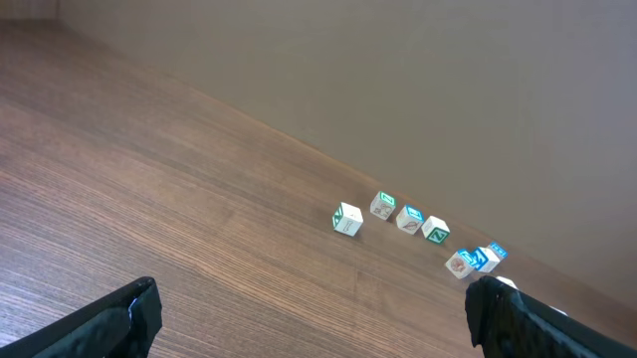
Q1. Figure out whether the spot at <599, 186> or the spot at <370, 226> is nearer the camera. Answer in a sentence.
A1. Checking the spot at <370, 226> against the spot at <599, 186>, the one with less depth is the spot at <370, 226>.

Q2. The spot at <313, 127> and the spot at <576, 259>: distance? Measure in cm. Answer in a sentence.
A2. Between the spot at <313, 127> and the spot at <576, 259>, the distance is 61.4 centimetres.

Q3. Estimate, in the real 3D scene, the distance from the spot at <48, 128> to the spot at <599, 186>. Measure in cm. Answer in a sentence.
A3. Measured point to point, the spot at <48, 128> and the spot at <599, 186> are 85.2 centimetres apart.

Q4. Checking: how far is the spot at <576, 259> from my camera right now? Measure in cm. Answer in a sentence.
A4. Judging by eye, the spot at <576, 259> is 66.9 centimetres from the camera.

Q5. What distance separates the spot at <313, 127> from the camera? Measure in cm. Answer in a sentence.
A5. The camera is separated from the spot at <313, 127> by 61.2 centimetres.

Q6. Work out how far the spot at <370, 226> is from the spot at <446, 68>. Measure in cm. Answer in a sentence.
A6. The 3D distance between the spot at <370, 226> and the spot at <446, 68> comes to 29.3 centimetres.

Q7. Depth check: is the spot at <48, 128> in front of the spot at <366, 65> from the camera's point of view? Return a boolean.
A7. True

